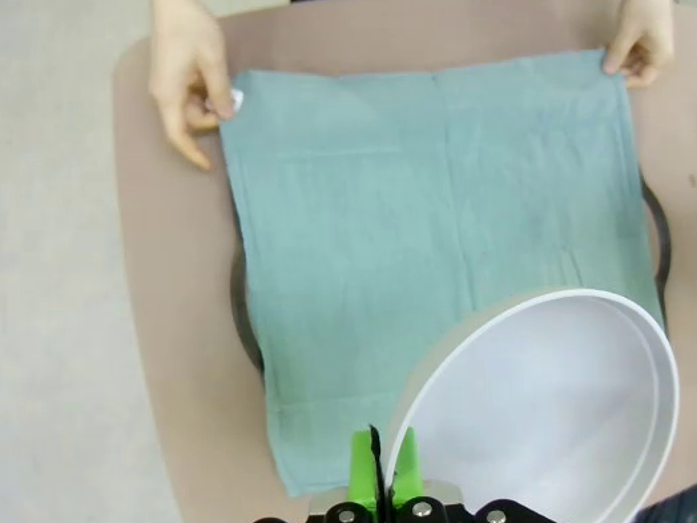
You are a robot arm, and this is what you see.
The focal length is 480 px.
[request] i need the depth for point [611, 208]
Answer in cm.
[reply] 45.5 centimeters.
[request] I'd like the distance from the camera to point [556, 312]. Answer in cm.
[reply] 14.6 centimeters.
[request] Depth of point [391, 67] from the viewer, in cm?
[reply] 45.0 centimeters.
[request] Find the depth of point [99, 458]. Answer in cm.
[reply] 101.2 centimeters.
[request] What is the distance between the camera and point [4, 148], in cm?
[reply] 101.9 centimeters.
